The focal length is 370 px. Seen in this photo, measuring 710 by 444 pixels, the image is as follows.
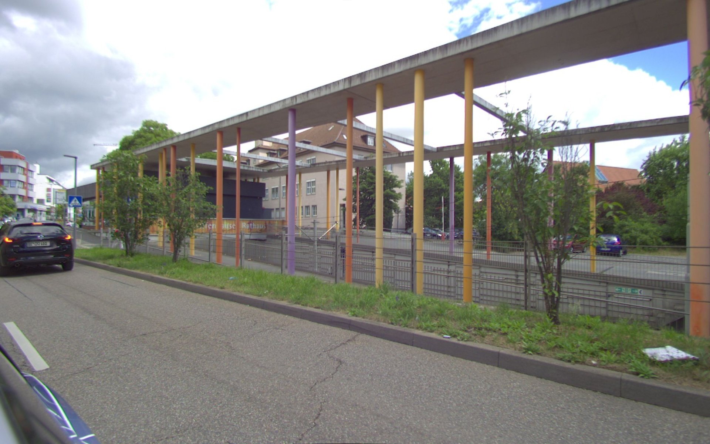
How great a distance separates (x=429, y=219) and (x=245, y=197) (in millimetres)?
27901

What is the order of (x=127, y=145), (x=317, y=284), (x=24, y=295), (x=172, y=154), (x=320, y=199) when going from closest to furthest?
(x=24, y=295), (x=317, y=284), (x=172, y=154), (x=320, y=199), (x=127, y=145)

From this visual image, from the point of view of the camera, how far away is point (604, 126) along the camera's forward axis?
16.3 meters

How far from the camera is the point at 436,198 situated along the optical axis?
5555 cm

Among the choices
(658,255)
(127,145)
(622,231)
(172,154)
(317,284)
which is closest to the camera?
(317,284)

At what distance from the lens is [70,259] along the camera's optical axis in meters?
11.6

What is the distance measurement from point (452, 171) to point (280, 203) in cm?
2819

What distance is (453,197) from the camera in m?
53.2

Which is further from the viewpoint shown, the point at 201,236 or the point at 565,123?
the point at 201,236

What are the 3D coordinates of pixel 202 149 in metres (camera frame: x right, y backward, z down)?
(-8.94, -22.51, -4.22)

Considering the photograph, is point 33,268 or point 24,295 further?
point 33,268

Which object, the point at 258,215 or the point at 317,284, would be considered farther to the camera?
the point at 258,215

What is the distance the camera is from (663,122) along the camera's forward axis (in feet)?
48.9

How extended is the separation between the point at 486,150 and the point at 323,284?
12590mm

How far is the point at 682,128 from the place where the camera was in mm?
15534

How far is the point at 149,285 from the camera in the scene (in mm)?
9427

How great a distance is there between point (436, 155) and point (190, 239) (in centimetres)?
1626

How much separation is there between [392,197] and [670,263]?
114 feet

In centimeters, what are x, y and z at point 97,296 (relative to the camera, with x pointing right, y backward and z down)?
(-563, -826, 164)

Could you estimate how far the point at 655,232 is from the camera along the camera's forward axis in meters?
29.2

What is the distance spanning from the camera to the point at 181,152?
77.8 ft

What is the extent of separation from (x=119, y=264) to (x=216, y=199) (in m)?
5.89

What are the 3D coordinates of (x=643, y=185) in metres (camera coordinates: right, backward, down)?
(32.94, -41.38, -3.80)
